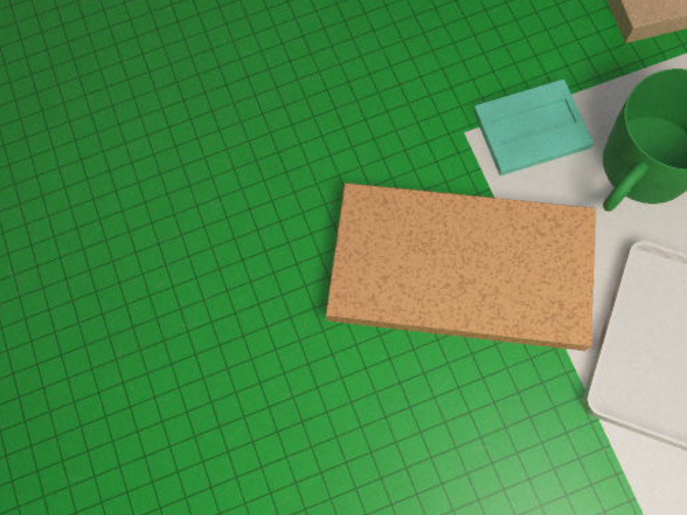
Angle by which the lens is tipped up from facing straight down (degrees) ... 19
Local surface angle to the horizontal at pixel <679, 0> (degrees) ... 0
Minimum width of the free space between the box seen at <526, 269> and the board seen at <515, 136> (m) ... 0.030
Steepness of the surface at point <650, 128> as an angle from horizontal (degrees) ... 0
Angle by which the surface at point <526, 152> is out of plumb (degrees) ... 90
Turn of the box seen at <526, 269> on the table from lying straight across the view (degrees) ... 8
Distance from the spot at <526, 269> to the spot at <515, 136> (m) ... 0.127
